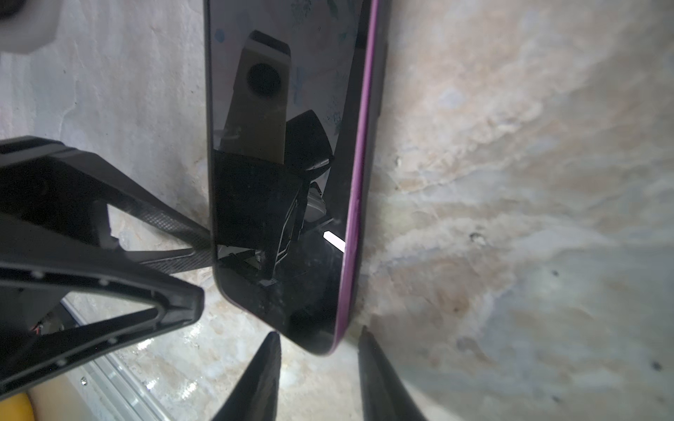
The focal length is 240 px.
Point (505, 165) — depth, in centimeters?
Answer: About 6.7 cm.
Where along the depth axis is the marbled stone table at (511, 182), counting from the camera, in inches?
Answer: About 2.6 in.
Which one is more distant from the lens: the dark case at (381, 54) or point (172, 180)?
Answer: Point (172, 180).
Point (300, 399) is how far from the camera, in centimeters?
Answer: About 12.4 cm.
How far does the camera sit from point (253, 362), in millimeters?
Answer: About 76 mm.
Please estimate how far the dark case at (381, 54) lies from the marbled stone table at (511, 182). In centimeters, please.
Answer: About 5.2 cm.
